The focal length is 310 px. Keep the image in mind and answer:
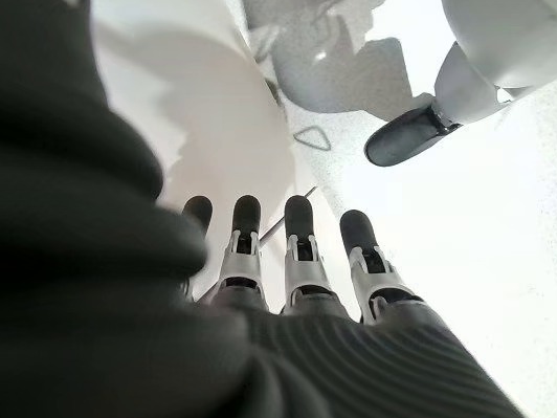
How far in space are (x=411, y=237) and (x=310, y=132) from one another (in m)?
0.256

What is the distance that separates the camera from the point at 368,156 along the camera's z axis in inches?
21.41

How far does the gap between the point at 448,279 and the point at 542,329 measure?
164 millimetres

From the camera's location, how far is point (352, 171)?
0.573 meters

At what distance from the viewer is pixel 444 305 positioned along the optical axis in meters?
0.582

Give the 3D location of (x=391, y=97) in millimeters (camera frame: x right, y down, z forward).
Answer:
(187, -187, 545)

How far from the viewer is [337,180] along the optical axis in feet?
1.897

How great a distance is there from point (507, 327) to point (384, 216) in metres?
0.270

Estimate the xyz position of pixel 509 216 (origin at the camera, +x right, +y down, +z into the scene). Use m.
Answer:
(0.368, 0.011, 0.545)

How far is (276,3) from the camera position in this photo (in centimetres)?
55.5

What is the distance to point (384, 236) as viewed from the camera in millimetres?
581

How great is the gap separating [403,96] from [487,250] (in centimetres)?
29.1

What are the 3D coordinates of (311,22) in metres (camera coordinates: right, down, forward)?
(0.057, -0.328, 0.550)

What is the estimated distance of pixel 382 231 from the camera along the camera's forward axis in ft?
1.903

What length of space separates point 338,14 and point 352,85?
12.3 cm

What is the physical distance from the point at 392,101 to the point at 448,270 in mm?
305

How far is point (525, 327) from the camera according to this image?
56.7 cm

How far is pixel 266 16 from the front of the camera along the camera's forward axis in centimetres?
56.1
